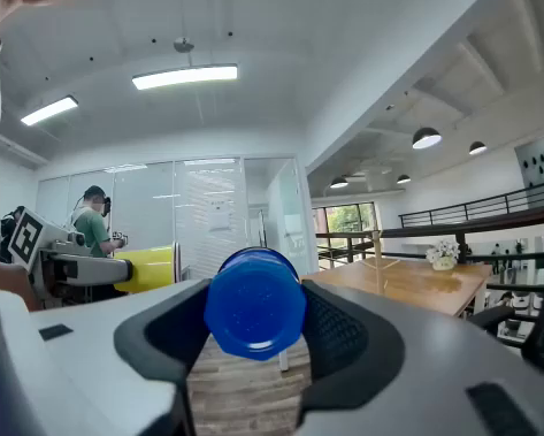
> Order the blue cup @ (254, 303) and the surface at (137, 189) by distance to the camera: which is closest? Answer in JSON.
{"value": "blue cup @ (254, 303)"}
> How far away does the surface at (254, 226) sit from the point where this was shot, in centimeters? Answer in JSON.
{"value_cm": 505.4}
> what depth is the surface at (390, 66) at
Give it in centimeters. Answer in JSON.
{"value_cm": 100.3}
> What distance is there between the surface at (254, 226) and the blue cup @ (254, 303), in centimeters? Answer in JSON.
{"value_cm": 499.6}
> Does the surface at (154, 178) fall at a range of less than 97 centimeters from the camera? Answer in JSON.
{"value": false}
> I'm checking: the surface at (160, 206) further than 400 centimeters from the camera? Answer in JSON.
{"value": false}
